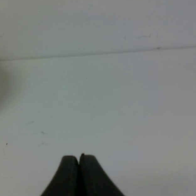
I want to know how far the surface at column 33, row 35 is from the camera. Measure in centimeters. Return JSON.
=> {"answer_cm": 55.4}
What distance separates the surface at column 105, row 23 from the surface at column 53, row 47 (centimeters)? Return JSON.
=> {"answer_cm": 11.2}
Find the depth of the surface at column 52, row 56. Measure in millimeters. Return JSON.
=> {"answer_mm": 582}
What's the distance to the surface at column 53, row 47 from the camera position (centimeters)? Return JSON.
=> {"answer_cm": 57.3}
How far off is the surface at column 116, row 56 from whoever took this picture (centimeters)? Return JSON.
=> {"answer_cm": 57.4}
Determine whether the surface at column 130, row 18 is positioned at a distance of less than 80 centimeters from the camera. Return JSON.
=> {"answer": true}
